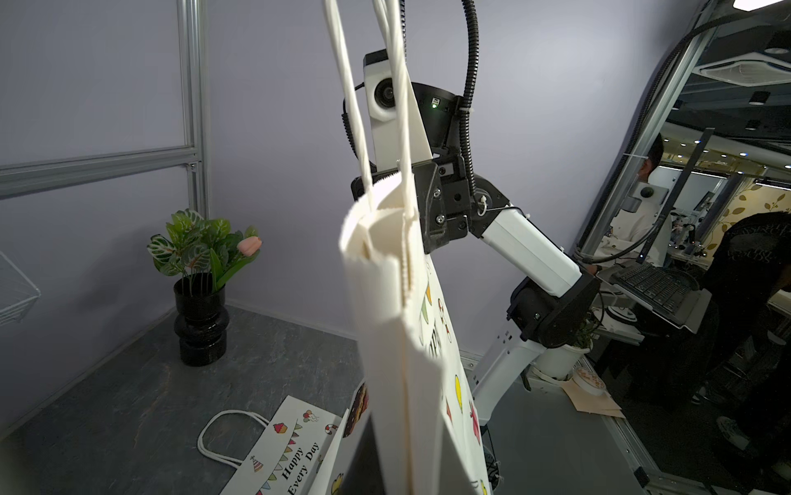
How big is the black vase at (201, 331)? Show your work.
Actual size ≈ 19.9 cm
Edge pixels: (200, 273), (202, 365)
Size in pixels = √((202 − 200)² + (365 − 273)²) = 92 px
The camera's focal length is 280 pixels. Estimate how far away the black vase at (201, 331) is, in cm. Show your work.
Distance = focal length × actual size ÷ size in pixels = 280 × 19.9 ÷ 92 = 60.6 cm
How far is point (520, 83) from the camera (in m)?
0.606
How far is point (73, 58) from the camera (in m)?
0.450
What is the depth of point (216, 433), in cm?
52.3
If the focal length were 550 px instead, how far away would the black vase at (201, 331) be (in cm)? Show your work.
Distance = focal length × actual size ÷ size in pixels = 550 × 19.9 ÷ 92 = 119.0 cm
